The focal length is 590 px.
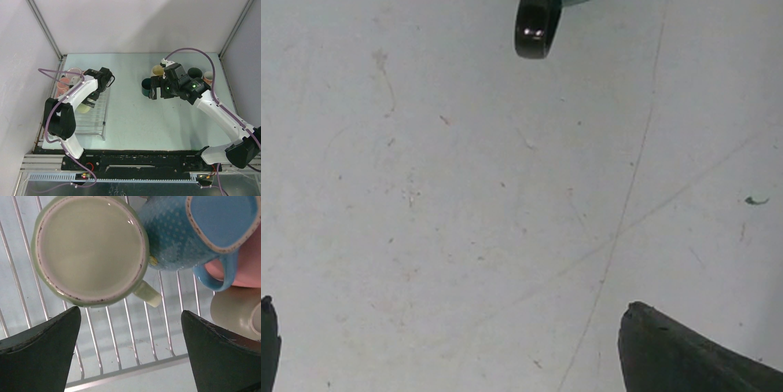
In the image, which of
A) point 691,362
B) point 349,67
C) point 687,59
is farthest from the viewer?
point 349,67

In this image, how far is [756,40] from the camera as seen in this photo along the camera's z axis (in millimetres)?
347

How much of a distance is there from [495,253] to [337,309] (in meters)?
0.116

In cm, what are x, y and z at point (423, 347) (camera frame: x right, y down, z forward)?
(-6.5, 10.0, 38.1)

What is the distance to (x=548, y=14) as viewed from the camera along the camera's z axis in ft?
0.952

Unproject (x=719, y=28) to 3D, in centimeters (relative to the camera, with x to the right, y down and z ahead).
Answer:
(10.7, -9.2, 34.9)

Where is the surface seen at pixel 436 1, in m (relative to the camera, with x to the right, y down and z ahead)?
(-0.053, -0.117, 0.367)

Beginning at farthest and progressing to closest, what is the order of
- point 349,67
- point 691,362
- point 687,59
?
point 349,67, point 687,59, point 691,362

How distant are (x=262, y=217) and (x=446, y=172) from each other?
13.4 centimetres

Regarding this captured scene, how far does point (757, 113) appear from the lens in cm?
34.9

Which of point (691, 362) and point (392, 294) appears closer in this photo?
point (691, 362)

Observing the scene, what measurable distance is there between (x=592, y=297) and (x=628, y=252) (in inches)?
1.38

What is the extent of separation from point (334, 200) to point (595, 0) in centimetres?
20.2

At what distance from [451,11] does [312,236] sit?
170 mm

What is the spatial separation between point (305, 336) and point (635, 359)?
1.031 ft

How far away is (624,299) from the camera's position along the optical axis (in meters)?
0.364

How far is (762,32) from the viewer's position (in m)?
0.347

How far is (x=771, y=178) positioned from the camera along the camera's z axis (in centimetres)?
35.1

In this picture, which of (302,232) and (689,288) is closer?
(689,288)

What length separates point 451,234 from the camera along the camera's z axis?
374mm

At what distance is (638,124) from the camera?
35.7 cm

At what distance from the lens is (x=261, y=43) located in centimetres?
38.1
